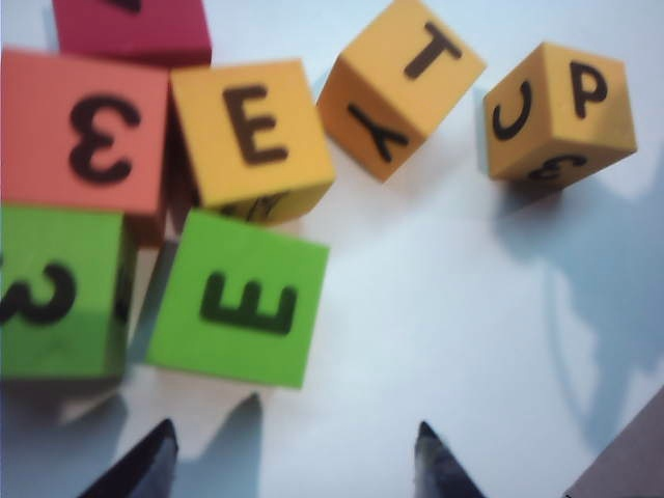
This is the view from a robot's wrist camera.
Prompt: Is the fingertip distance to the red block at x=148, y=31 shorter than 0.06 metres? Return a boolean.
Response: false

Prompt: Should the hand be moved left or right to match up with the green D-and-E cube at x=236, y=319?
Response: Compared with the jaws, the green D-and-E cube at x=236, y=319 is off to the left.

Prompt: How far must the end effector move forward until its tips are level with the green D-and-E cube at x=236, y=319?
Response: The approach-axis offset between the TCP and the green D-and-E cube at x=236, y=319 is 60 millimetres.

